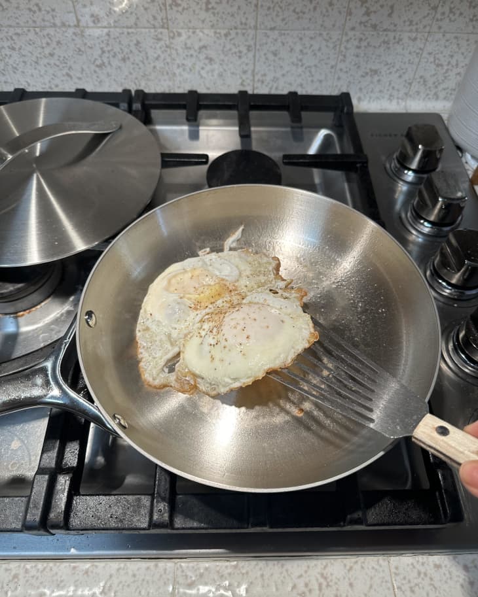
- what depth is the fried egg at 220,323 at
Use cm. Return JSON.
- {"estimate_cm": 49}
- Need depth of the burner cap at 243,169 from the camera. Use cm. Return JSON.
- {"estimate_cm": 62}
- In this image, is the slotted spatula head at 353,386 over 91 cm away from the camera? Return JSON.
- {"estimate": false}
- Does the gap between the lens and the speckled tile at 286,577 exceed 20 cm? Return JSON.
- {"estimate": true}
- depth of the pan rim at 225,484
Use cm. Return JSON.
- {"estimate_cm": 41}
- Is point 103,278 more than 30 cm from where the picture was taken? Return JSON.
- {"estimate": true}
